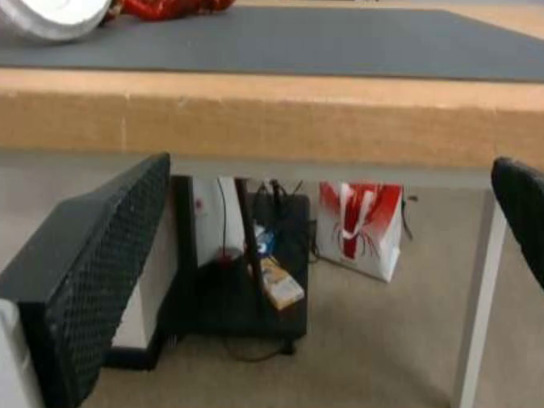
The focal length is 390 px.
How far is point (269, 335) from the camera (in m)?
1.061
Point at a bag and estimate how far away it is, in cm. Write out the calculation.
Pixel: (360, 214)
Edge pixels: (316, 229), (400, 233)
Span in the image = √((400 − 316)² + (233 − 229)²) = 84 px
True span ≈ 29.9 cm
Distance = focal length × true span / span in the image = 390 × 29.9 / 84 = 138.8 cm
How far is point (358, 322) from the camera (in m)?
1.200
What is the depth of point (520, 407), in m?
0.957
